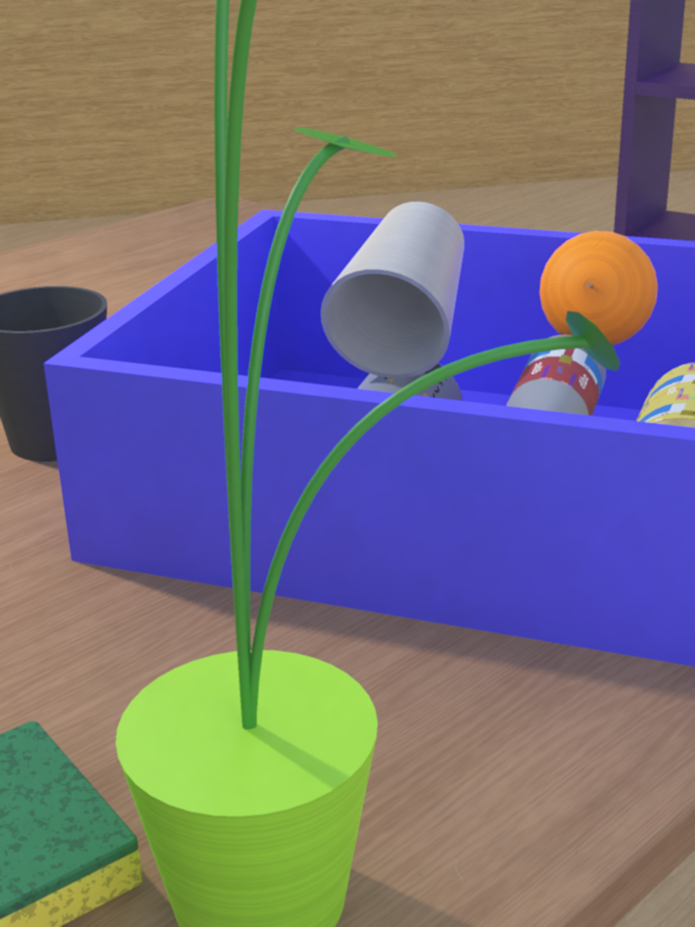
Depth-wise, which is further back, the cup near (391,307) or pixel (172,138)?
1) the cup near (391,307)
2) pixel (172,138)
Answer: 2)
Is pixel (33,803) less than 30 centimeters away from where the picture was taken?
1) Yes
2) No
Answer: 2)
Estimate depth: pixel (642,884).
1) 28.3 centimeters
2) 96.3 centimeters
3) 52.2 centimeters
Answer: 3)
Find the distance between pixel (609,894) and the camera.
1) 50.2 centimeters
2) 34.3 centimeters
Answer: 1)
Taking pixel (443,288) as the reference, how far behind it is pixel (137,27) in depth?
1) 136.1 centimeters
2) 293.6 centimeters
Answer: 2)
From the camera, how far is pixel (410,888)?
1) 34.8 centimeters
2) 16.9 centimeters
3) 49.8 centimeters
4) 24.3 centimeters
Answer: 3)
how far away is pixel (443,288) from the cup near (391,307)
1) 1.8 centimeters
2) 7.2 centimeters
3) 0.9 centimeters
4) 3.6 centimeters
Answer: 2)
